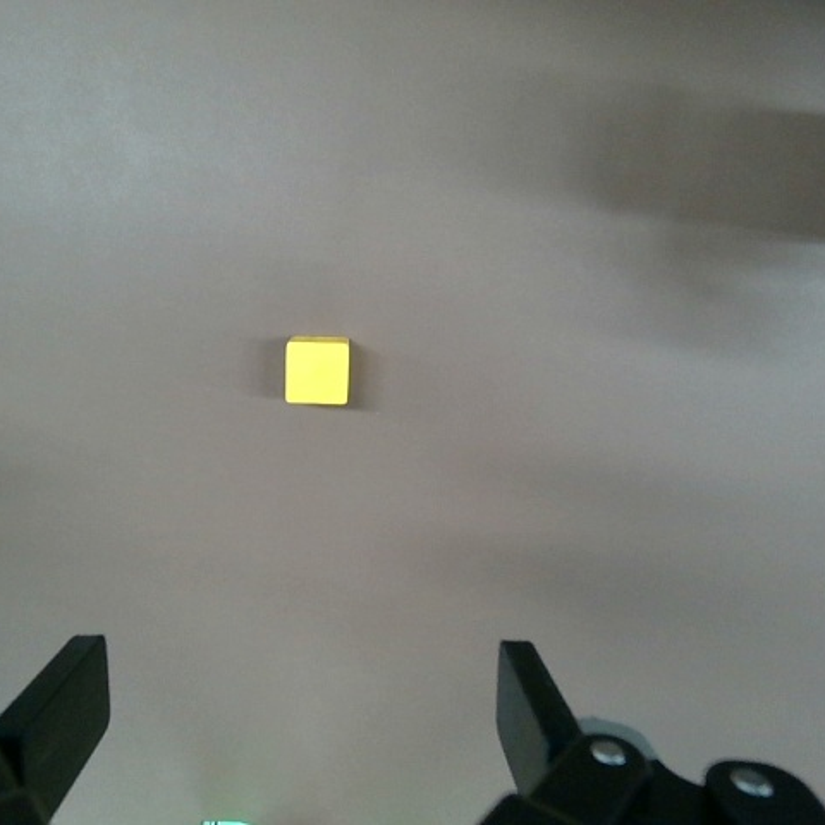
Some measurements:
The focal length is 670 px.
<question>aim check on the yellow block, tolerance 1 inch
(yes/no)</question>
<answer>no</answer>
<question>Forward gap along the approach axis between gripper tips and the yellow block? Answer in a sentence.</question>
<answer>Measured along the approach axis, the fingertips are short of the yellow block by 14.7 inches.</answer>
